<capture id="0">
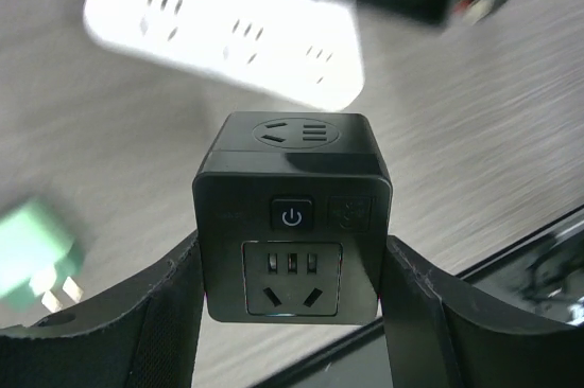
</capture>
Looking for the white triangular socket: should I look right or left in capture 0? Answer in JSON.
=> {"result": "left"}
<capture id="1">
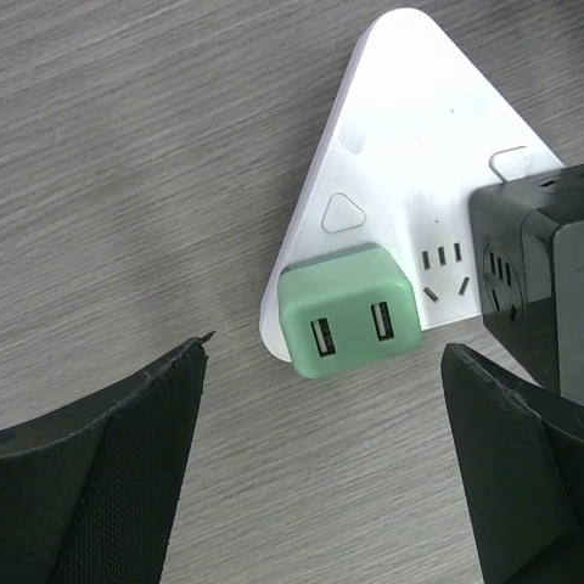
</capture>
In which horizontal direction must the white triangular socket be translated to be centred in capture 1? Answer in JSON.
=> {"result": "left"}
